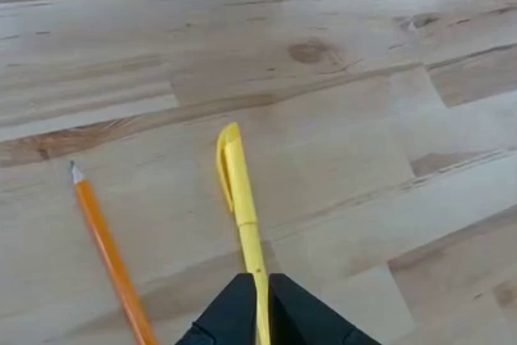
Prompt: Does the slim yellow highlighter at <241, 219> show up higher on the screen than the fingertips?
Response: yes

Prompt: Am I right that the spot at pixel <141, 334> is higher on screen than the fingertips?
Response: no

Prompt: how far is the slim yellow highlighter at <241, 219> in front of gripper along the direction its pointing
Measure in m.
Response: 0.126 meters

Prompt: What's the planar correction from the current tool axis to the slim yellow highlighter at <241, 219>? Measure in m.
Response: 0.003 meters left, 0.024 meters down

